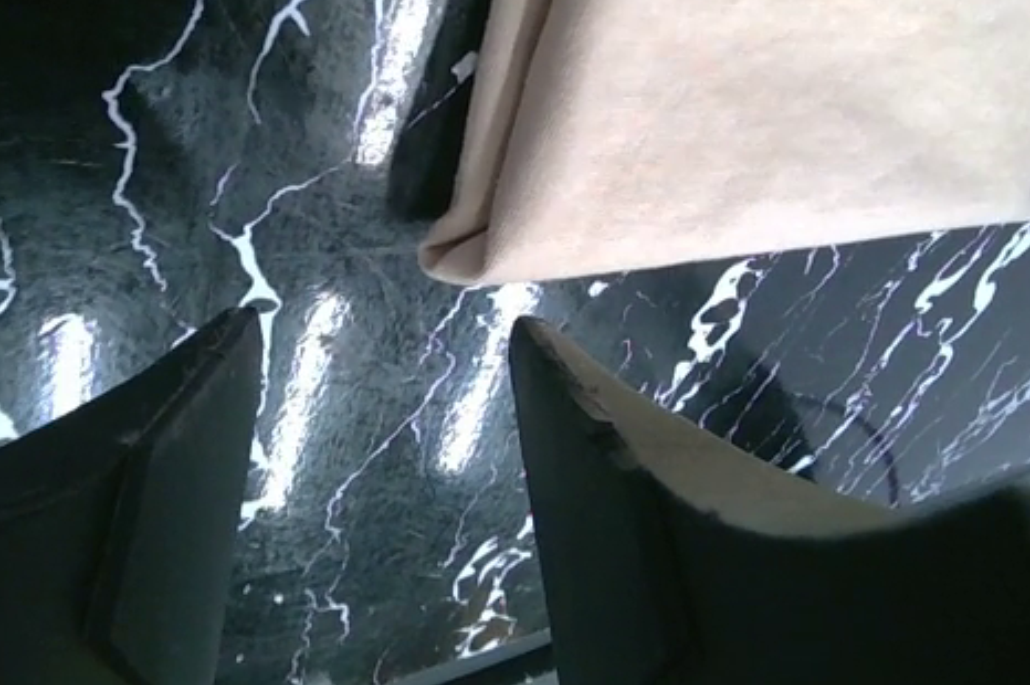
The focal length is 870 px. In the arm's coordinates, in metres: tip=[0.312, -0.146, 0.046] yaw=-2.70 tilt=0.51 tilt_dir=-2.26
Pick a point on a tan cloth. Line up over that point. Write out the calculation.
Tan cloth: pixel (799, 5)
Going straight down, the gripper lands at: (306, 221)
Error right in the picture: about 0.101 m
Error up in the picture: about 0.036 m
Picture right, in the arm's axes = (cos(yaw), sin(yaw)) = (cos(-2.70), sin(-2.70)) = (-0.904, -0.427)
Picture up, in the arm's axes = (-sin(yaw), cos(yaw)) = (0.427, -0.904)
Move = error right * picture right + error up * picture up = 0.101 * (-0.904, -0.427) + 0.036 * (0.427, -0.904) = (-0.076, -0.076) m
Target = tip + move = (0.312, -0.146) + (-0.076, -0.076) = (0.236, -0.222) m
Distance to move = sqrt((-0.076)^2 + (-0.076)^2) = 0.107 m
Lined up before the move (within 0.02 m)? 0.107 >= 0.02, so no
